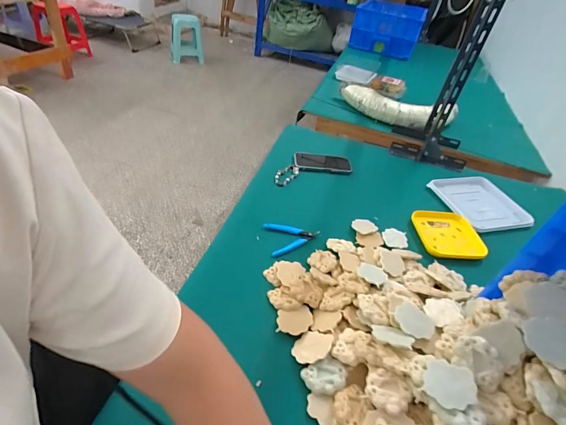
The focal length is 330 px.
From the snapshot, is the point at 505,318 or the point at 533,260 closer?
the point at 505,318

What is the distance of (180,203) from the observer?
1.828 meters

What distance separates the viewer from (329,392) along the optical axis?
0.482 metres

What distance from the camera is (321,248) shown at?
717mm

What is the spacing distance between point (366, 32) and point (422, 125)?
120.0 centimetres

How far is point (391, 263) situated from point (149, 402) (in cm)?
51.7

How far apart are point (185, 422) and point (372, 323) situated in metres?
0.337

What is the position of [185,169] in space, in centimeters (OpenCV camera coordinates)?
(-64.6, -28.6, 215.1)

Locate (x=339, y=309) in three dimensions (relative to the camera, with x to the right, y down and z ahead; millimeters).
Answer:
(96, 167, 567)

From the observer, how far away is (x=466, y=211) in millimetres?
893

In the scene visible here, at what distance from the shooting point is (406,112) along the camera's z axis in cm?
122.9

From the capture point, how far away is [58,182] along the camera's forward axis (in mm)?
182

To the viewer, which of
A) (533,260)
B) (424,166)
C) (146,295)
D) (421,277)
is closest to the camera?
(146,295)

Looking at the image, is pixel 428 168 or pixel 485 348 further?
pixel 428 168

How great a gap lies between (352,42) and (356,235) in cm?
190.4

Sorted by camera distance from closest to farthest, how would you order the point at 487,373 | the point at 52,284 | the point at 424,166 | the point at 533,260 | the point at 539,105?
1. the point at 52,284
2. the point at 487,373
3. the point at 533,260
4. the point at 424,166
5. the point at 539,105

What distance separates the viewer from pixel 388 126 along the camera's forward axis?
1.250 m

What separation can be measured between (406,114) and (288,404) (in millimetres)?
1085

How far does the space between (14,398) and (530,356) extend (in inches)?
21.72

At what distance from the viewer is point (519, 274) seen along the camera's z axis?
51.7 cm

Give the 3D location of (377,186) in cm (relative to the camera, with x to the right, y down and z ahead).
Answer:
(26.4, -7.4, 92.0)

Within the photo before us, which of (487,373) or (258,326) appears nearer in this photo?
(487,373)

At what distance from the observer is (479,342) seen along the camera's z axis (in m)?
0.439
